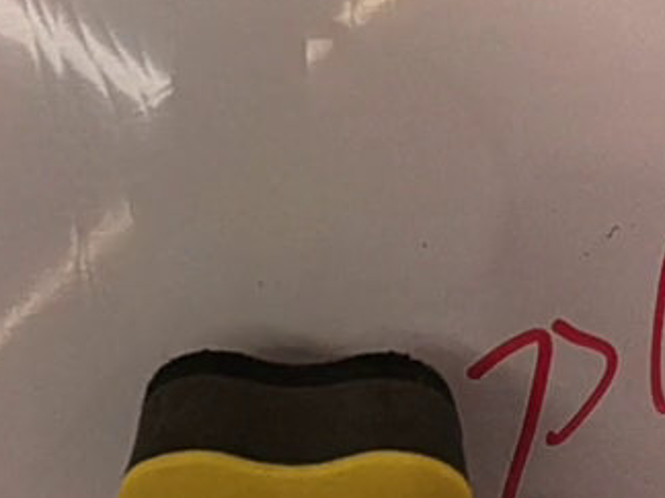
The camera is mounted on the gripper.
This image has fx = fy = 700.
**Question:** what is distance between the whiteboard at (243, 1) and the eraser at (294, 478)
In cm, please.
**Answer:** 6.1

**Question:** Who is nearer to the camera, the spot at pixel (52, 35) or the eraser at (294, 478)?
**Answer:** eraser at (294, 478)

**Question:** How far into the scene is the whiteboard at (243, 1), counting from the camera (cm)?
**Answer:** 9.0

**Question:** Report the depth value at the spot at pixel (532, 345). In cm, please.
**Answer:** 10.7

**Question:** Give me the direct distance from the spot at pixel (247, 464) to the spot at pixel (76, 302). In cm, please.
**Answer:** 4.3

**Question:** The spot at pixel (52, 35) from the spot at pixel (308, 78), distance (cm)?
**Answer:** 3.6

